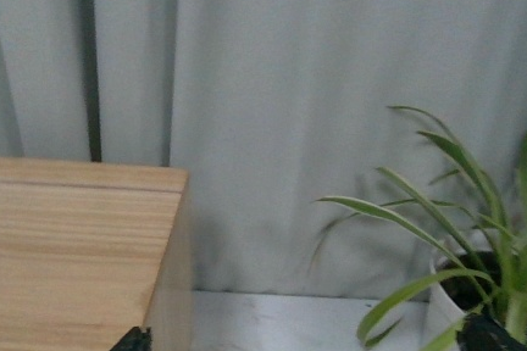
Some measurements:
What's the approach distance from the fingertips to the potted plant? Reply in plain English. Looks like 25.0 cm.
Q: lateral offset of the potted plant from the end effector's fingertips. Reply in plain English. Looks like 21.1 cm right.
